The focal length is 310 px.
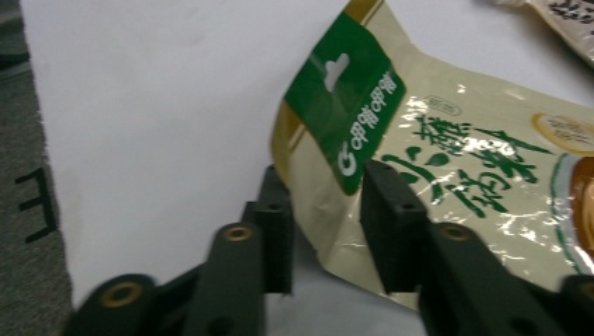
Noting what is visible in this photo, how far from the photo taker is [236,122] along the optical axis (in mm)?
143

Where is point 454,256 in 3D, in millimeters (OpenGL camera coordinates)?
(32, -18, -62)

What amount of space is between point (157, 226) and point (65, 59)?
0.113m

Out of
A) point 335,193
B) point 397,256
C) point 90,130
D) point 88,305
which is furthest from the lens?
point 90,130

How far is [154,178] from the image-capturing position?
129mm

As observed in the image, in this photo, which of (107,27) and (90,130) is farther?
(107,27)

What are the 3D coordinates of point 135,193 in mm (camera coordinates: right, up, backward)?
(-67, -11, -125)

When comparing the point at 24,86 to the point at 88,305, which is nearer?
the point at 88,305

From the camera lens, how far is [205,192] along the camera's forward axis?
126 millimetres

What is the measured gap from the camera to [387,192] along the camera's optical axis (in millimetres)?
82

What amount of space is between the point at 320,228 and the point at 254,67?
101mm

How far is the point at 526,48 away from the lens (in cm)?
17.0

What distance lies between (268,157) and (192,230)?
0.142 feet

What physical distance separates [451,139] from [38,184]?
1038mm

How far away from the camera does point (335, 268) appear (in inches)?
4.35

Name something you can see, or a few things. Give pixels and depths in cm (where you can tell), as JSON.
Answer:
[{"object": "green header", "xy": [345, 100]}, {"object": "small spouted sauce pouch", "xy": [568, 21], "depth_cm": 16.5}]

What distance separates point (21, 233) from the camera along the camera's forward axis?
0.766 metres

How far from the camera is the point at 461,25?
17.8cm
